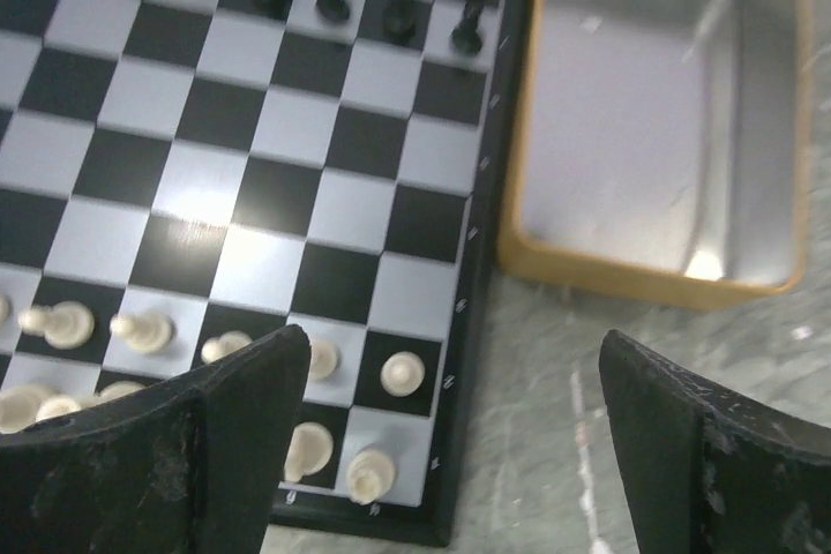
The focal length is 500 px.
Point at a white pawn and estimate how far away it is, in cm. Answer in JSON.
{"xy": [61, 323], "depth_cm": 18.0}
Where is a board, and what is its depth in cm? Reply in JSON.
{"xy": [245, 162], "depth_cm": 20.9}
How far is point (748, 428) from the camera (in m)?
0.077
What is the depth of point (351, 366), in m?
0.197
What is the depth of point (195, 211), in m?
0.202
